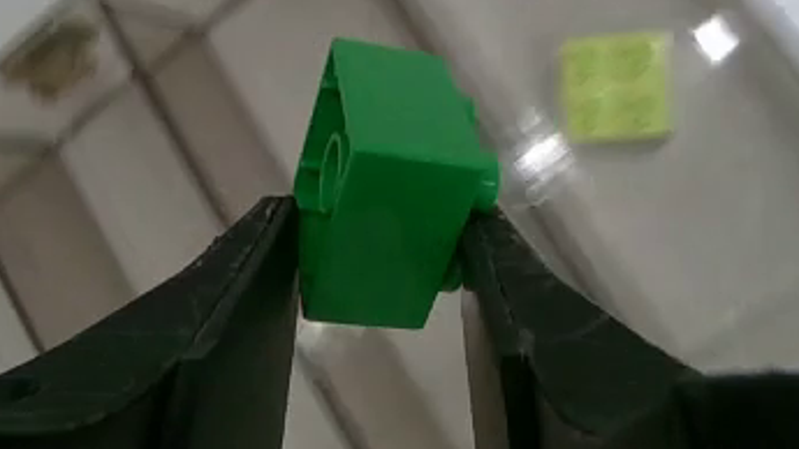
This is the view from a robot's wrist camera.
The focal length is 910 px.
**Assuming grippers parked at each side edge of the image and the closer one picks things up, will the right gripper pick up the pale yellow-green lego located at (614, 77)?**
Yes.

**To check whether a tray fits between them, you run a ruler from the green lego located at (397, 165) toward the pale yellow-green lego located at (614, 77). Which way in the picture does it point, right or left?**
Right.

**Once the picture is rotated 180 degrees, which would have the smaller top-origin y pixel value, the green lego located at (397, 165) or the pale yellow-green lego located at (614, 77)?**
The green lego.

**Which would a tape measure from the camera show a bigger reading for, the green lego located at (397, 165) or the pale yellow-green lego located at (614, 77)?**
The pale yellow-green lego.

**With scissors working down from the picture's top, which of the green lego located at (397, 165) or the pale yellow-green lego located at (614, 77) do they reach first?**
The pale yellow-green lego.

